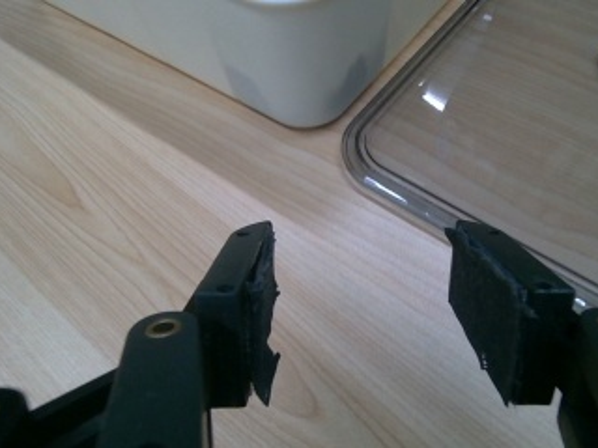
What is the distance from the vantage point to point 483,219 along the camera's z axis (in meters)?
0.180

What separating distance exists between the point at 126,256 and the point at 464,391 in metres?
0.157

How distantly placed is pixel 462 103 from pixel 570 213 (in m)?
0.080

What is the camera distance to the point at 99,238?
20.3 centimetres

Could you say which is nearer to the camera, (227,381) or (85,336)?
(227,381)

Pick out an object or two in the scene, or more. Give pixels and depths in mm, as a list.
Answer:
- tray [539, 159]: 190 mm

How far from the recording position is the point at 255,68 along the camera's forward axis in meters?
0.194

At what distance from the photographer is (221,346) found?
0.235 ft

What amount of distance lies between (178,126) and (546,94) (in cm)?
20.3

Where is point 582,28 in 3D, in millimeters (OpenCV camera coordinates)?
(169, -117, 229)

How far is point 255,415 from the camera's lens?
153 millimetres

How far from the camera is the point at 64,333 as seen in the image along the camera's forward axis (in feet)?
0.594

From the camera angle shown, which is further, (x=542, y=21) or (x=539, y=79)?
(x=542, y=21)

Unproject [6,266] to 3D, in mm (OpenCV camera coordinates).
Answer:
(-138, 20, 202)

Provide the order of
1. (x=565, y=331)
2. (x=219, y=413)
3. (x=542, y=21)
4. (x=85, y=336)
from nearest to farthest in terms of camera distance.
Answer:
1. (x=565, y=331)
2. (x=219, y=413)
3. (x=85, y=336)
4. (x=542, y=21)

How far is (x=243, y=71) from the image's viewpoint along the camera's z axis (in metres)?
0.202

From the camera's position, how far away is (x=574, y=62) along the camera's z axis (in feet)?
0.713

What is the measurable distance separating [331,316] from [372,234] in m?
0.042
